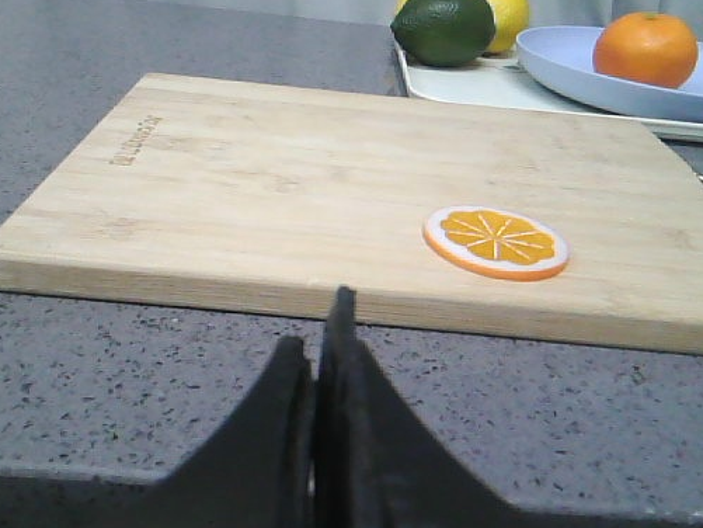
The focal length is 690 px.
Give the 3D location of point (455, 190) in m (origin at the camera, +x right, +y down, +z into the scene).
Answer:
(0.050, -0.036, 0.333)

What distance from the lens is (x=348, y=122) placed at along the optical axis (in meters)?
0.403

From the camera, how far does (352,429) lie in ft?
0.295

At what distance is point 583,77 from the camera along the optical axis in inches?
19.53

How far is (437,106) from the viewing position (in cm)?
44.8

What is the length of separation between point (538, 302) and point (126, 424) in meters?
0.148

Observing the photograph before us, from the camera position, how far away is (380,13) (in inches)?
29.29

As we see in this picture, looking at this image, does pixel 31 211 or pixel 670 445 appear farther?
pixel 31 211

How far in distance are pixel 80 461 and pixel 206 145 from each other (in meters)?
0.198

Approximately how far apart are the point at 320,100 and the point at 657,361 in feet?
0.849

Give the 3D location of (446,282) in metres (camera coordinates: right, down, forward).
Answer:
(0.036, 0.007, 0.259)

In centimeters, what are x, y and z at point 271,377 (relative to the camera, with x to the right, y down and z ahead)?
(-1.2, 1.7, 10.7)

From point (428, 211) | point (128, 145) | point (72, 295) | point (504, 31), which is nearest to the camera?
point (72, 295)

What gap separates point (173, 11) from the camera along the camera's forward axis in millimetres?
700

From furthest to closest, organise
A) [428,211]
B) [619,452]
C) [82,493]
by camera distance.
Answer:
1. [428,211]
2. [619,452]
3. [82,493]

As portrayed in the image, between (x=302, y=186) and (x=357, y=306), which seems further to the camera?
(x=302, y=186)

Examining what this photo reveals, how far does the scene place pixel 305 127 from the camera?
388mm

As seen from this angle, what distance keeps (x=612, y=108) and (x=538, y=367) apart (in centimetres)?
31.6

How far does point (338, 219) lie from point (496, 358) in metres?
0.089

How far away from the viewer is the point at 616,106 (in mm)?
493

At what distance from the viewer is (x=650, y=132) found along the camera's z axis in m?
0.447

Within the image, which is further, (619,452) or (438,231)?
(438,231)

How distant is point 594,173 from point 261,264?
20.7cm
